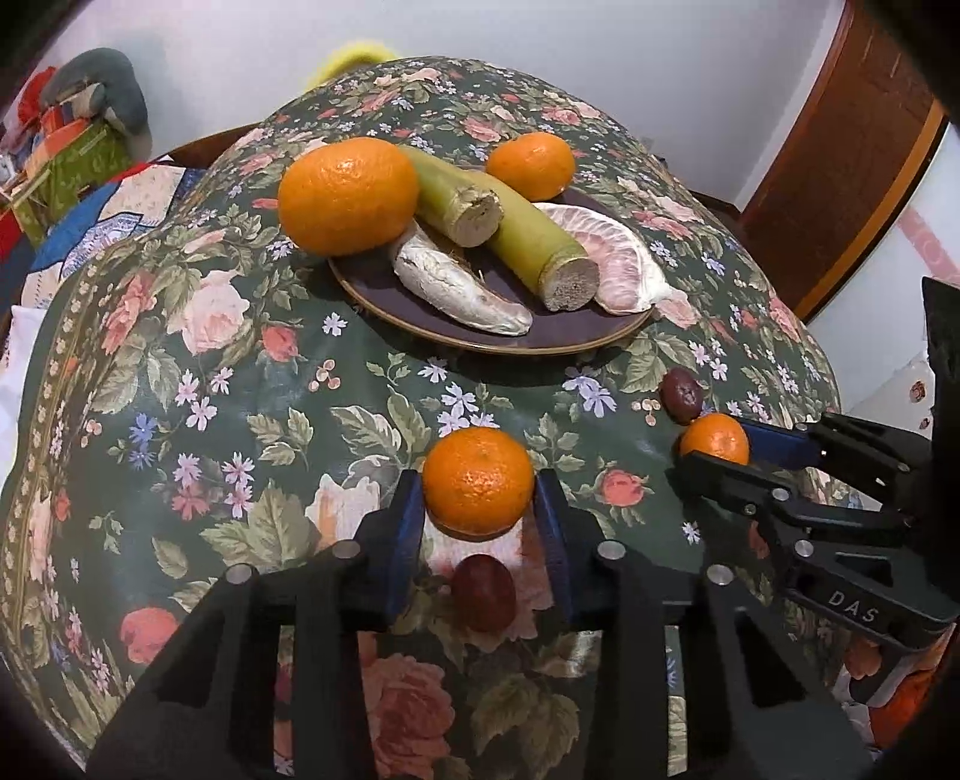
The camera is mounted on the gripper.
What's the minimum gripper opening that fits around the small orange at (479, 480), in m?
About 0.035 metres.

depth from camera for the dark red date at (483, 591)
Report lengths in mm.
Estimated at 97 millimetres.

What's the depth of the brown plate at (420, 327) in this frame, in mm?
Approximately 144 millimetres.

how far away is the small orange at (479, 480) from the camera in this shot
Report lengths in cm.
Close to 10.6 centimetres.

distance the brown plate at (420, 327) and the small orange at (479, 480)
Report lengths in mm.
68 millimetres or so.

